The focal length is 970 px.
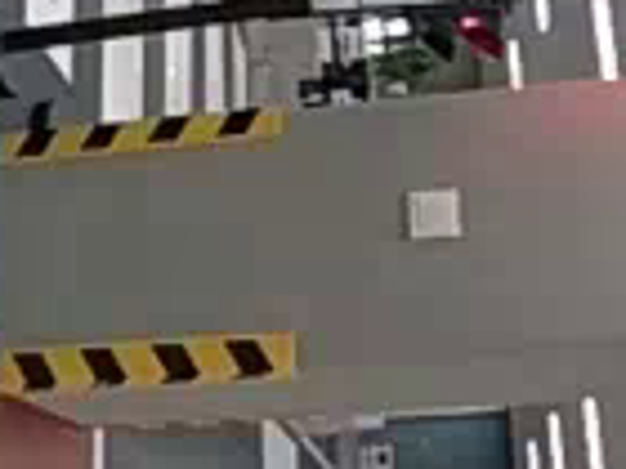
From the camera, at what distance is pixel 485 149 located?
2.503 m

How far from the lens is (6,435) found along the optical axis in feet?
8.505

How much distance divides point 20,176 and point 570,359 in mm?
1528

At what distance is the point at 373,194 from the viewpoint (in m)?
2.496

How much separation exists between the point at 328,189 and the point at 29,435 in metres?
1.141

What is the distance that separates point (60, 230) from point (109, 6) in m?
1.642

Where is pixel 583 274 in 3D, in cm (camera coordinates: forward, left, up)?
(234.9, -63.8, -10.0)

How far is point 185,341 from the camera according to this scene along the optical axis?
2.409m

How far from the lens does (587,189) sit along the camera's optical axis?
242.9 centimetres

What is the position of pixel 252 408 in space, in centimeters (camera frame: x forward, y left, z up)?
(282.2, 18.1, -51.5)

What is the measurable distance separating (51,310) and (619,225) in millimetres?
1431

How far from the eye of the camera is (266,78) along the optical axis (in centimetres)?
810.6

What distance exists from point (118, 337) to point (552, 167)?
3.813 feet

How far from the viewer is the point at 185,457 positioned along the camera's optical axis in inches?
179.65

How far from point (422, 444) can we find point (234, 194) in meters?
9.671

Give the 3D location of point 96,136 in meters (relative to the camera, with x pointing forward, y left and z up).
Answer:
(2.658, 0.596, 0.266)

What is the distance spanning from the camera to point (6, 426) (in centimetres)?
259.8

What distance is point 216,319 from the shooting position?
2.419 metres
